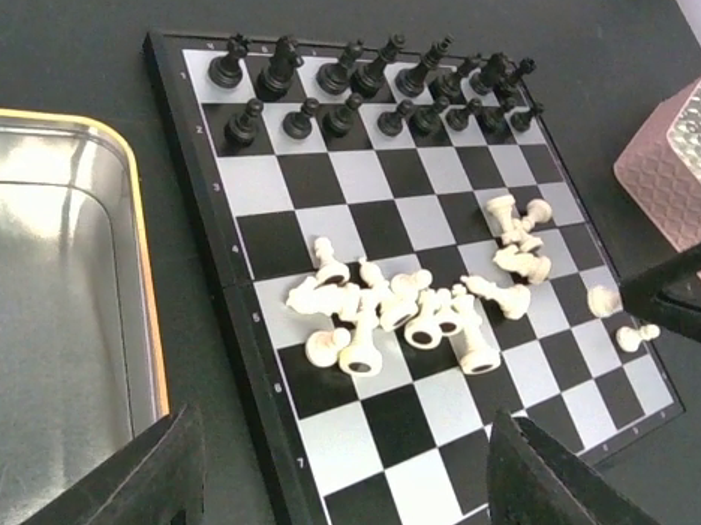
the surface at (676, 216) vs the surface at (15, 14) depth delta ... 0.19 meters
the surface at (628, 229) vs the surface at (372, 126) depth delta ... 0.12 meters
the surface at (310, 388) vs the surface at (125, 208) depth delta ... 0.04 meters
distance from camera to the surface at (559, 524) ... 0.07 meters
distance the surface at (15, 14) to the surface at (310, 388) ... 0.23 meters
